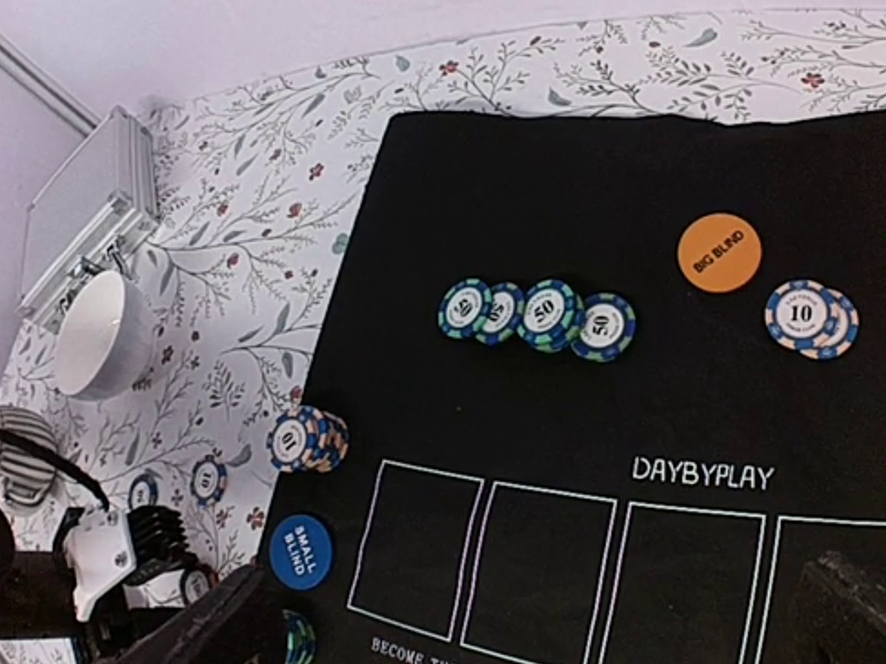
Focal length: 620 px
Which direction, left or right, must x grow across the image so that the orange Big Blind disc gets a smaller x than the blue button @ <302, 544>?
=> left
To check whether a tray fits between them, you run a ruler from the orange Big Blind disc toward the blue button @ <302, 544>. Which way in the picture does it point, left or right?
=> left
